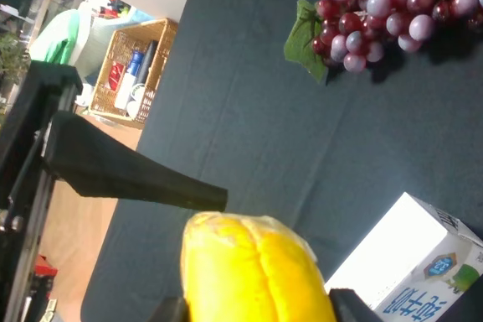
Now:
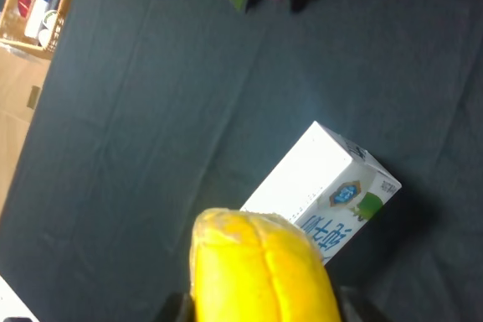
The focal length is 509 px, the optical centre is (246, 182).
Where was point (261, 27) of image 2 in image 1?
[342, 98]
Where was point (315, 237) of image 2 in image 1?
[408, 309]
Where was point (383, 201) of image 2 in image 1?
[480, 273]
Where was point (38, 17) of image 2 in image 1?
[126, 90]
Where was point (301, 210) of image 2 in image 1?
[395, 283]
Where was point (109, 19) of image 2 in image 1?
[195, 94]
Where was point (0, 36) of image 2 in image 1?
[92, 108]
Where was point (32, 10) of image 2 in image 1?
[121, 84]
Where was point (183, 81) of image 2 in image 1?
[266, 150]
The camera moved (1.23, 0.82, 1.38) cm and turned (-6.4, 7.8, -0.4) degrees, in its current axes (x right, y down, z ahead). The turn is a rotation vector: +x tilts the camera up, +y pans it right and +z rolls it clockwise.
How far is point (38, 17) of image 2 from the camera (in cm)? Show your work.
In image 1: (126, 90)
Lens distortion: small
With the camera's turn undone = (126, 90) rotated by (6.4, -7.8, 0.4) degrees = (46, 23)
Parallax in x = 46 - 38 = 8 px, too small to triangulate
Estimated depth ≈ 136.2 cm
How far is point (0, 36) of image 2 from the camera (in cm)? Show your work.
In image 1: (92, 108)
Lens distortion: small
With the camera's turn undone = (92, 108) rotated by (6.4, -7.8, 0.4) degrees = (9, 42)
Parallax in x = 9 - 0 = 9 px, too small to triangulate
Estimated depth ≈ 138.5 cm
